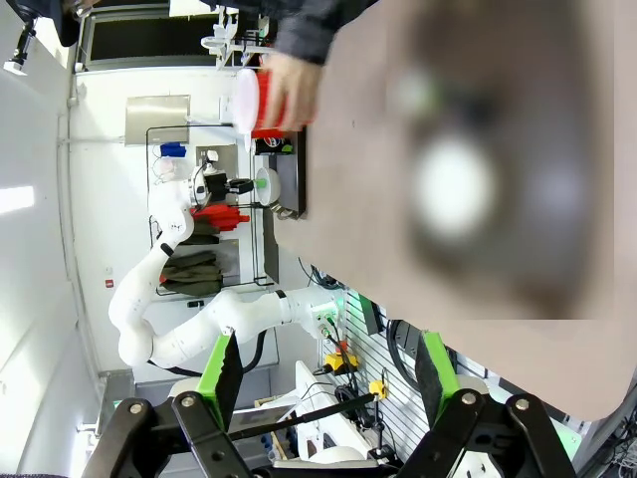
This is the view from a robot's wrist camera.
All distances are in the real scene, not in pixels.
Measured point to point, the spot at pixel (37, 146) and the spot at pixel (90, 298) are 2.1m apart.
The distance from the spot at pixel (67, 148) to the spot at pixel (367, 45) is 4.4m.
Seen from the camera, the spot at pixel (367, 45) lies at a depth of 0.6m.
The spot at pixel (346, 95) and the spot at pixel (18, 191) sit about 3.3m from each other.
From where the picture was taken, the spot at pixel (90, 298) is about 4.0m away.
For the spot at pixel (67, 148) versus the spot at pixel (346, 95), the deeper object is the spot at pixel (67, 148).
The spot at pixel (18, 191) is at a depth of 2.4m.
